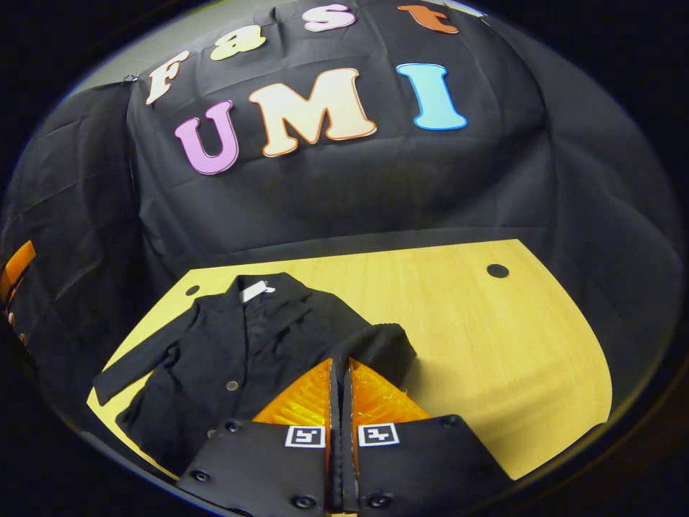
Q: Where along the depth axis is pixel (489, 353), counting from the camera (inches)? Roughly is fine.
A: 11
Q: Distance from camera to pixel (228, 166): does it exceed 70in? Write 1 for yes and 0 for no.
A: 0
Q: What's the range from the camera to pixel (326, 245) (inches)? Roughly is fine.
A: 34
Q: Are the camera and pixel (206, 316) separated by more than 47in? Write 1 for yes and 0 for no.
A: 0
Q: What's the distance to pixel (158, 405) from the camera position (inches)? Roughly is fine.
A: 9
